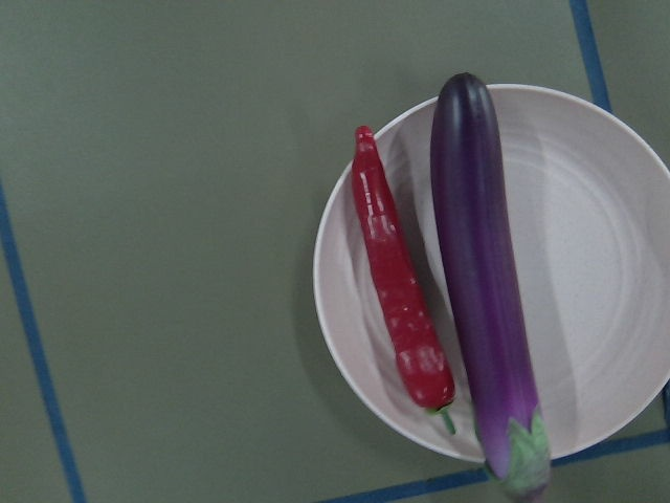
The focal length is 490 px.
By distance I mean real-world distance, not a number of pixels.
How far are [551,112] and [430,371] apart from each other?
17.0 cm

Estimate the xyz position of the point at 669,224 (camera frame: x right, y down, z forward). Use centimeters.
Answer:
(19.5, -1.7, 28.3)

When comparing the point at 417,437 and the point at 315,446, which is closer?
the point at 417,437

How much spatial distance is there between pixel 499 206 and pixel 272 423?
0.202 meters

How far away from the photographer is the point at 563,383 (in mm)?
304

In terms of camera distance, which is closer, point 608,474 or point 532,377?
point 532,377

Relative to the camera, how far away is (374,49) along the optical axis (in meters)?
0.313

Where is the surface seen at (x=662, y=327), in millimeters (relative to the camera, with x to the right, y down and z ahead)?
(194, 44, 287)

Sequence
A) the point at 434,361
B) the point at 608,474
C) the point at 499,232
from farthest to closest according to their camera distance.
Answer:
1. the point at 608,474
2. the point at 434,361
3. the point at 499,232

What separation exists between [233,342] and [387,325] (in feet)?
0.347

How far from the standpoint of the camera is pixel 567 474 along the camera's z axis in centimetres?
31.7

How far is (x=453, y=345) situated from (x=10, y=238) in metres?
0.303

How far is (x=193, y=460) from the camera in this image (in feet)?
1.085

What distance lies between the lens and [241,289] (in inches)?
12.72

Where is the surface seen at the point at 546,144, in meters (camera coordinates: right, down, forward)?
(0.130, -0.067, 0.299)

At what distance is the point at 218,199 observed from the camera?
321 millimetres

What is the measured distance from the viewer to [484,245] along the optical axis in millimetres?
260

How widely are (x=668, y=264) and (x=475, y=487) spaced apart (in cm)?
18.4

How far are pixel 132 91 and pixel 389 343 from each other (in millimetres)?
236

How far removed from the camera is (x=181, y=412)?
12.97 inches

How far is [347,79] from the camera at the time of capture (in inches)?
12.36

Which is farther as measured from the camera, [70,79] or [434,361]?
[70,79]

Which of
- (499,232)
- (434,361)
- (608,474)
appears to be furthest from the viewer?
(608,474)
